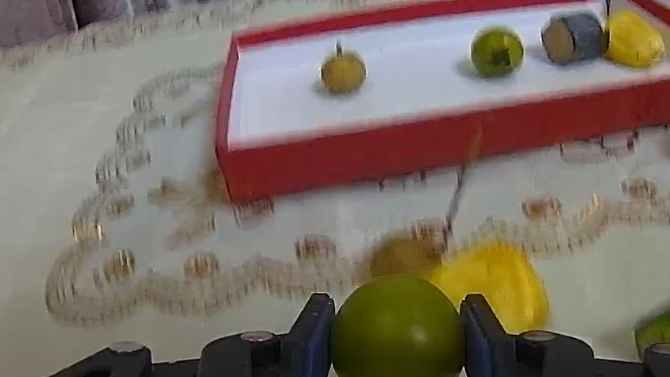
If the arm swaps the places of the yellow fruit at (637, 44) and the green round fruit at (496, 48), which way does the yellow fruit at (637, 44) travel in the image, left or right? left
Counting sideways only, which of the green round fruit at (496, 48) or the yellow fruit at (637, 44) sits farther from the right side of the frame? the green round fruit
